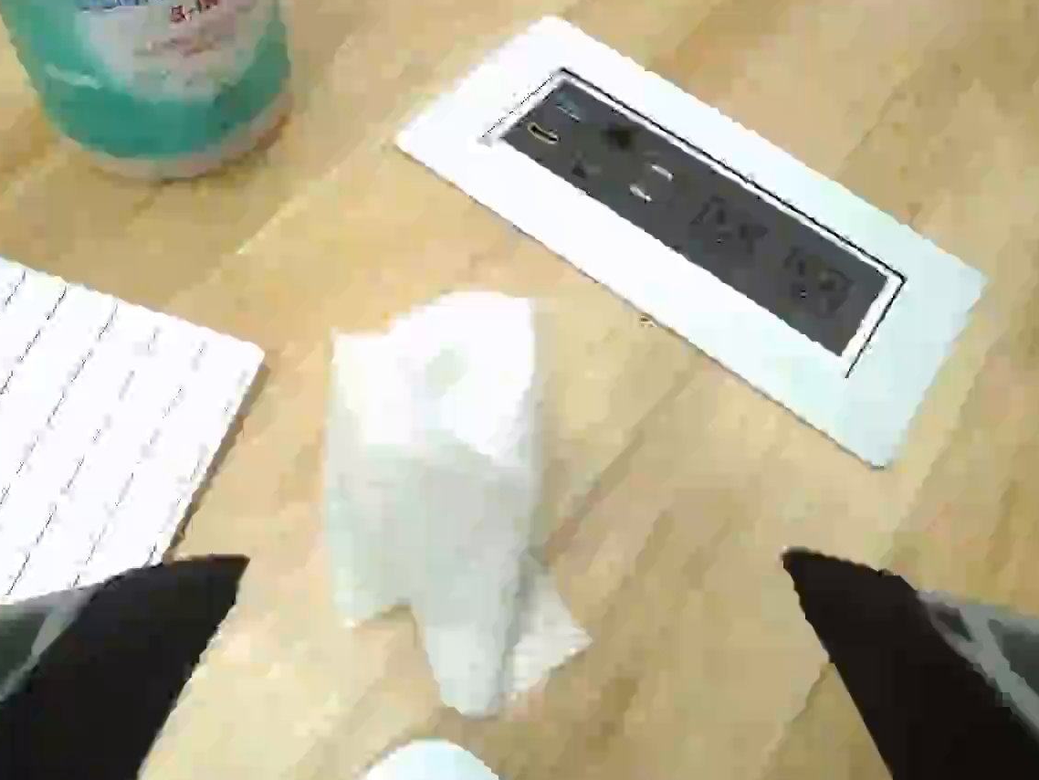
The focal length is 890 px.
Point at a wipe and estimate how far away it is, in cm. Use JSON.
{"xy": [434, 447], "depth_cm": 24.9}
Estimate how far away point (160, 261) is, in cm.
34.8
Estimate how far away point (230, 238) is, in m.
0.356
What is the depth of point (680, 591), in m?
0.298
